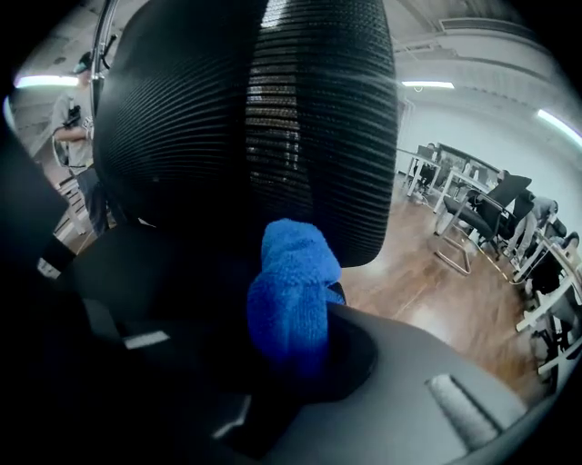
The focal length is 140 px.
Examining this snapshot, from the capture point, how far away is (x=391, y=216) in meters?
1.327

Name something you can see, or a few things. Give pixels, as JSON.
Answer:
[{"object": "bunched blue cloth", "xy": [291, 295]}, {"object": "backrest", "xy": [274, 117]}]
